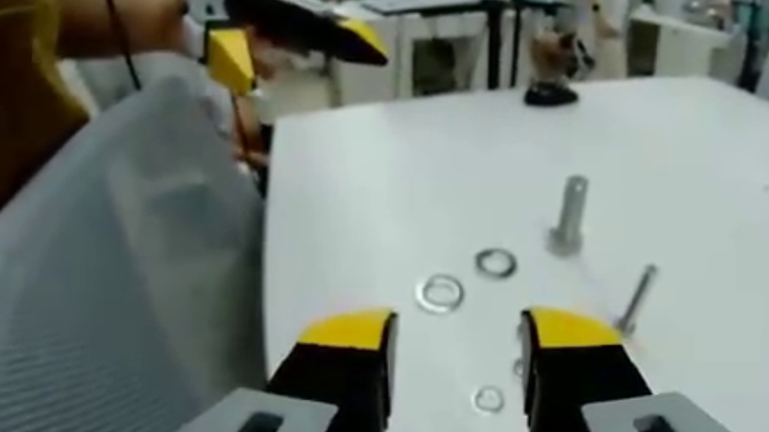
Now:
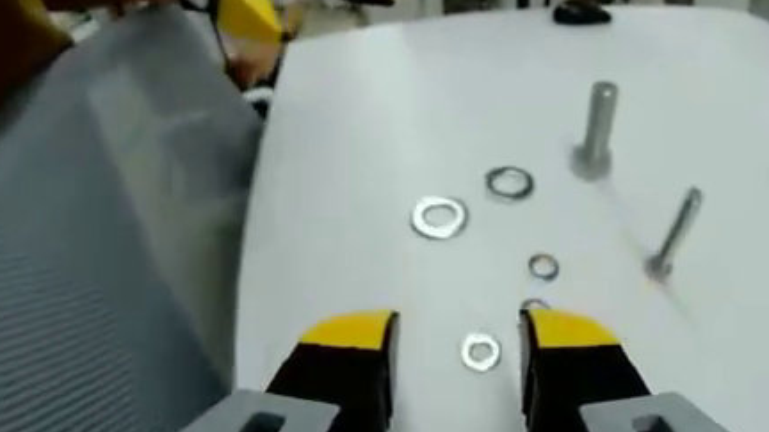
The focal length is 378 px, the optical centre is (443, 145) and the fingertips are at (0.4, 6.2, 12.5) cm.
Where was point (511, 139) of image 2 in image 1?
[494, 223]
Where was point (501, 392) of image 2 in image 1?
[498, 428]
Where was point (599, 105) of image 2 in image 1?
[571, 197]
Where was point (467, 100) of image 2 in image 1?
[451, 185]
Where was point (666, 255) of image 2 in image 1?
[630, 317]
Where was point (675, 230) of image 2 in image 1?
[637, 297]
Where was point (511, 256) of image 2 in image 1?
[500, 326]
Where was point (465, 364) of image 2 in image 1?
[469, 410]
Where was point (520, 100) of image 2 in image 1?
[499, 185]
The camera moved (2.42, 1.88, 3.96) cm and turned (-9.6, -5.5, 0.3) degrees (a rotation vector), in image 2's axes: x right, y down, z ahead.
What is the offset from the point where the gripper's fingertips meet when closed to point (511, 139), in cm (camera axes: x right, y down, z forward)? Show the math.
Same point in image 1: (494, 223)
Lens distortion: too large to triangulate
Depth by eye: about 30.0 cm
Right of the camera = (x - centre x) * depth / focal length = (511 - 443) * 30.0 / 378 = 5.4 cm
Down from the camera = (y - centre y) * depth / focal length = (139 - 145) * 30.0 / 378 = -0.5 cm
Offset = (right, down, depth) - fingertips = (5.4, -0.5, 30.0) - (0.4, 6.2, 12.5) = (5.0, -6.7, 17.5) cm
Between the fingers? no
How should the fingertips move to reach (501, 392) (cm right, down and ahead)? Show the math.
Same point in image 1: (498, 428)
Lens distortion: too large to triangulate
Depth by eye: about 13.8 cm
Right of the camera: about 2.5 cm
Down from the camera: about 10.8 cm
Offset = (right, down, depth) - fingertips = (2.5, 10.8, 13.8) - (0.4, 6.2, 12.5) = (2.1, 4.6, 1.3) cm
Between the fingers? no
